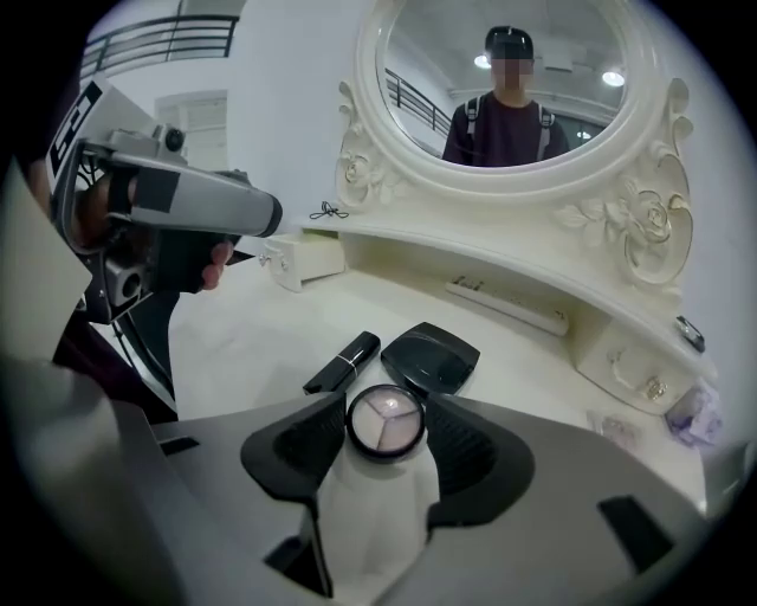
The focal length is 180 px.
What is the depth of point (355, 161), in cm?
31.5
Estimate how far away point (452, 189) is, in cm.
23.7
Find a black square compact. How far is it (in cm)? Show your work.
Pixel: (429, 356)
Endpoints: (394, 340), (464, 382)
Apparent span = sqrt((464 - 394)^2 + (382 - 340)^2) = 82 px
Actual span: about 6.7 cm
Depth = focal length * actual span / apparent span = 180 * 6.7 / 82 = 14.7 cm
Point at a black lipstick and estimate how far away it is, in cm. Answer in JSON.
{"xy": [342, 362], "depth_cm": 13.3}
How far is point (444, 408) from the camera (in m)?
0.084
